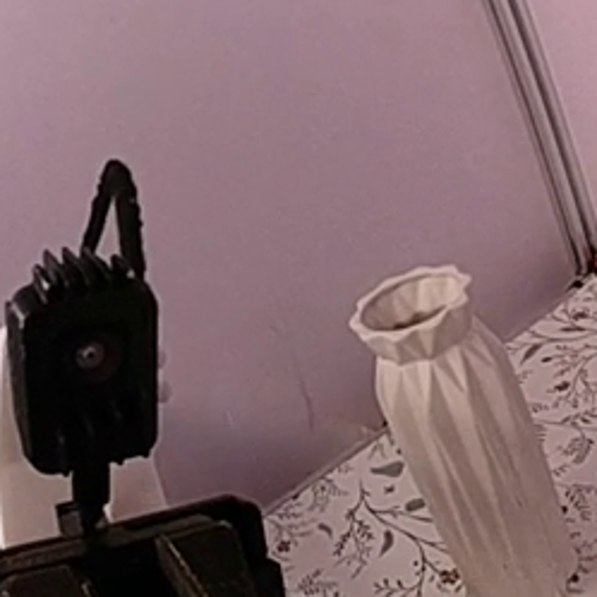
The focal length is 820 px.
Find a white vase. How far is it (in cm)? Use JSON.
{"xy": [451, 399], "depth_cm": 43.2}
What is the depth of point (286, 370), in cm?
77.3
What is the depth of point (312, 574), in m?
0.63
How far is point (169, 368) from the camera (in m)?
0.72
